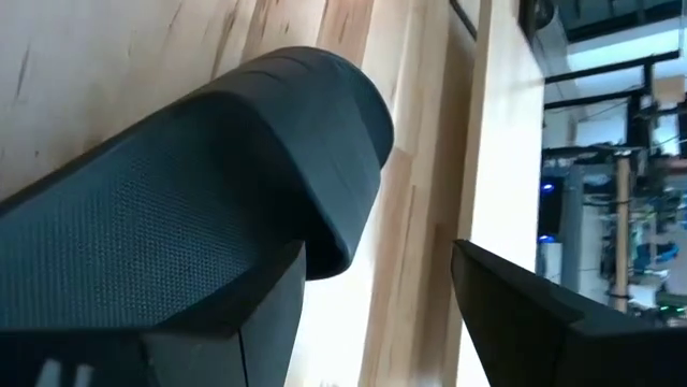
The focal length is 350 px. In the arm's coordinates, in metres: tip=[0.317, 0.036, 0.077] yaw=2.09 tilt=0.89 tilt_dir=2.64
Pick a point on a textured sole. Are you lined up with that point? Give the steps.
Textured sole: pixel (141, 235)
Spot straight below the gripper: (259, 241)
Gap right in the image: about -0.045 m
Gap up in the image: about 0.004 m
Image right, in the arm's axes = (cos(yaw), sin(yaw)) = (cos(2.09), sin(2.09)) = (-0.496, 0.868)
Image up, in the arm's axes = (-sin(yaw), cos(yaw)) = (-0.868, -0.496)
Move = gap right * image right + gap up * image up = -0.045 * (-0.496, 0.868) + 0.004 * (-0.868, -0.496) = (0.019, -0.041) m
Goal = tip + move = (0.317, 0.036) + (0.019, -0.041) = (0.336, -0.005) m
Length of the move = sqrt(0.019^2 + (-0.041)^2) = 0.045 m
Lined up (within 0.02 m)? 0.045 >= 0.02, so no
